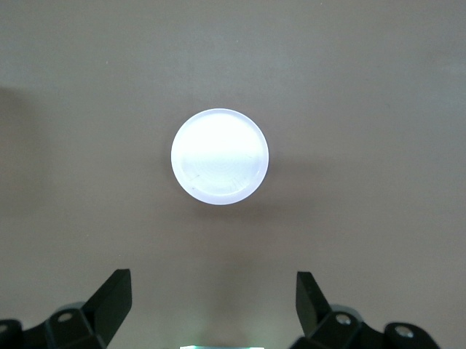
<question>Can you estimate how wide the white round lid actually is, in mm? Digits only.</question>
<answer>184</answer>
